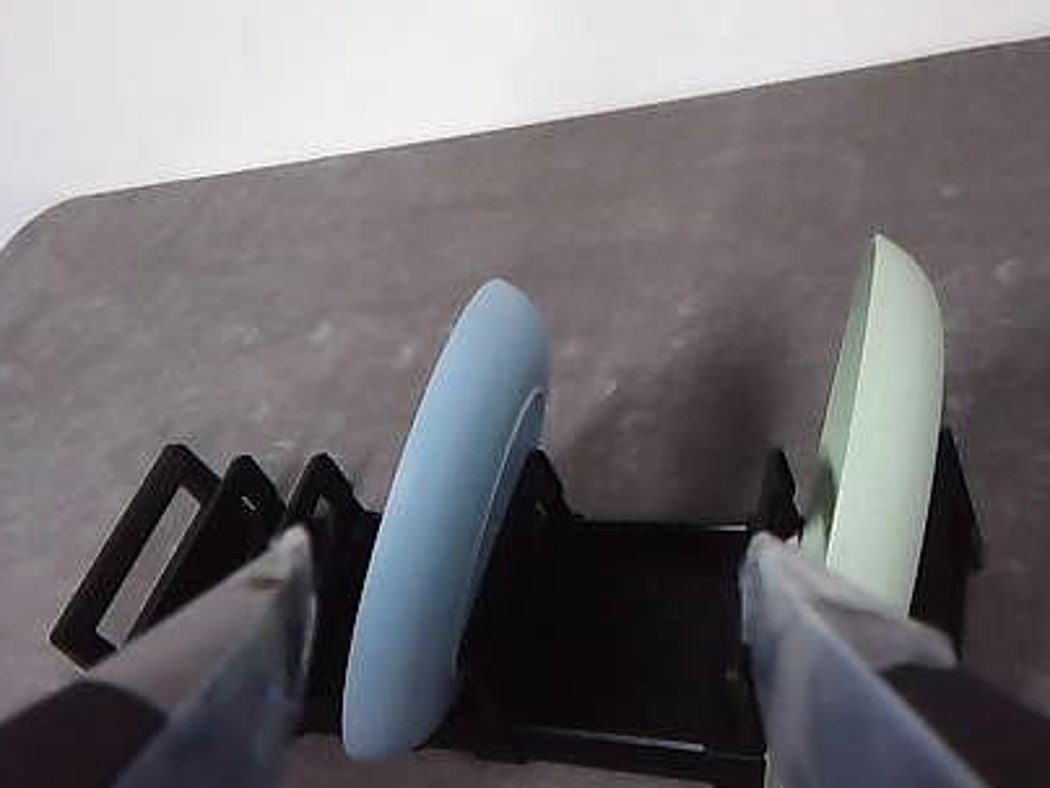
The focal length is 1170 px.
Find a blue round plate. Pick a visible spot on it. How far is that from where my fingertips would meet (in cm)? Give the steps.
Where the fingertips would meet: pixel (531, 571), depth ~ 13.4 cm
Blue round plate: pixel (440, 518), depth ~ 38.5 cm
Ahead = object depth - fingertip depth = 38.5 - 13.4 = 25.1 cm
Right of the fingertips ~ -3.0 cm
Down from the fingertips ~ 3.1 cm
Total distance = sqrt(ahead**2 + right**2 + down**2) = sqrt(25.1**2 + (-3.0)**2 + 3.1**2) = 25.5 cm
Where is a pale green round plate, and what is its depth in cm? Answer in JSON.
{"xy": [874, 422], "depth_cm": 31.6}
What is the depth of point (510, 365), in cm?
42.3
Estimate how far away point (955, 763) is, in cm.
8.4
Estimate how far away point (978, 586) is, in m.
0.472
